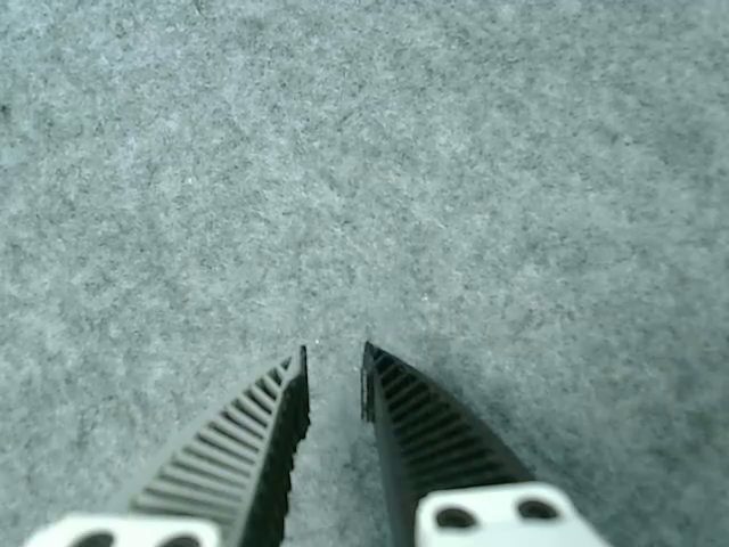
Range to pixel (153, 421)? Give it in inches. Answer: 6.6 inches
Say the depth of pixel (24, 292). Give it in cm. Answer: 18.2 centimetres
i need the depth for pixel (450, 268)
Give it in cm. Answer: 17.3 centimetres
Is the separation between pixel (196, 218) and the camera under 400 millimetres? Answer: yes
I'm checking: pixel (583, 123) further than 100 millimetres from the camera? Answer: yes
